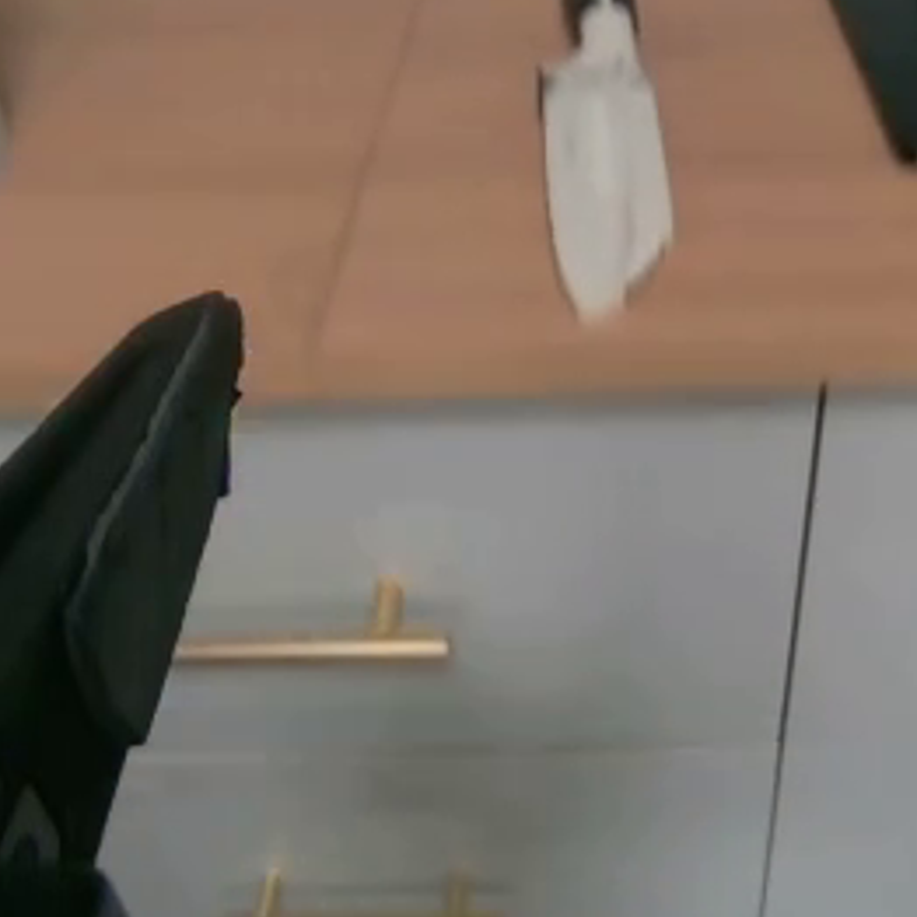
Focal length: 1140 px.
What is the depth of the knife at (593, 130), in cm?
40.3
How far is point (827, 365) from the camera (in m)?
0.335
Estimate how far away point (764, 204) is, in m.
0.383
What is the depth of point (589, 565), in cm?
41.2
